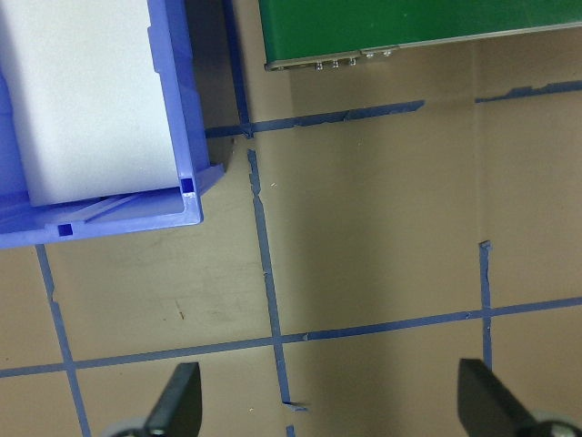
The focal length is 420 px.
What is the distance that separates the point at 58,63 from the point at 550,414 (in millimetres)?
653

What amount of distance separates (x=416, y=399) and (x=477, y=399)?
41.3 cm

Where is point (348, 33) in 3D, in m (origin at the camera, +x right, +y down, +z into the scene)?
(0.044, -0.153, 0.345)

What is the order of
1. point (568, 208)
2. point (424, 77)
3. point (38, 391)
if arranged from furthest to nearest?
1. point (38, 391)
2. point (568, 208)
3. point (424, 77)

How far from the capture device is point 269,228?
452 mm

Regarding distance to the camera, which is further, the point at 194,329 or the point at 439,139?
the point at 194,329

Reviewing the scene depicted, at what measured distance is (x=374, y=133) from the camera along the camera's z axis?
43.2 cm

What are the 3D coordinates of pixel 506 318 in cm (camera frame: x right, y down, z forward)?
(23.9, 11.2, 47.4)

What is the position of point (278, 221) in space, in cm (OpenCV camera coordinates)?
(-1.7, 0.3, 45.0)

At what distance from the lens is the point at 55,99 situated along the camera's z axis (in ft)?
1.282

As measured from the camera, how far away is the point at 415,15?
1.124 feet

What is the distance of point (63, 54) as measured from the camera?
0.384m

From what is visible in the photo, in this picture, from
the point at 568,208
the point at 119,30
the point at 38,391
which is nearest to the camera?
the point at 119,30

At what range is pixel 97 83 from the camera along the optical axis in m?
0.390

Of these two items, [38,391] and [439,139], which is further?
[38,391]

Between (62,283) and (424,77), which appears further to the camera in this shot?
(62,283)

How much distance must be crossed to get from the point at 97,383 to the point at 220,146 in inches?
12.29

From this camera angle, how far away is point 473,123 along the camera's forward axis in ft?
1.411

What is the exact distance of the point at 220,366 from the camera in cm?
48.5

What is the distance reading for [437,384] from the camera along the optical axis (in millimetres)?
491

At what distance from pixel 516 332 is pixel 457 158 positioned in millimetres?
213

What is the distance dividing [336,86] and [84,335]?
0.389 meters

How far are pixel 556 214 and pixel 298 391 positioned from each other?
0.347 metres
